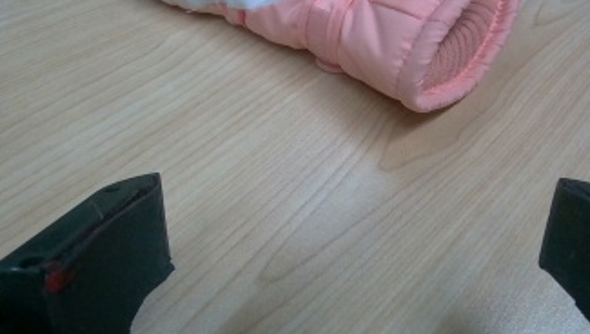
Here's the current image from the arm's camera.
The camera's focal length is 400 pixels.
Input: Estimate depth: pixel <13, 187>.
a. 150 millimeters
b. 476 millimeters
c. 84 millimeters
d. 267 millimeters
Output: a. 150 millimeters
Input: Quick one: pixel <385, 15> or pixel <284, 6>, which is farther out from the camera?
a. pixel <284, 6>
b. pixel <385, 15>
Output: a. pixel <284, 6>
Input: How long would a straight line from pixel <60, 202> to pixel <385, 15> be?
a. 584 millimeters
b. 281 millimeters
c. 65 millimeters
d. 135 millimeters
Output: d. 135 millimeters
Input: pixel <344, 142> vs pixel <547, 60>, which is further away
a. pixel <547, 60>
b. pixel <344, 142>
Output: a. pixel <547, 60>
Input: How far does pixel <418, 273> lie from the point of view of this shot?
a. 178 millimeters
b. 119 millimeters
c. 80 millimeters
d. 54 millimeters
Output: b. 119 millimeters
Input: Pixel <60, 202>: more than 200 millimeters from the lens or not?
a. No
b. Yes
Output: a. No
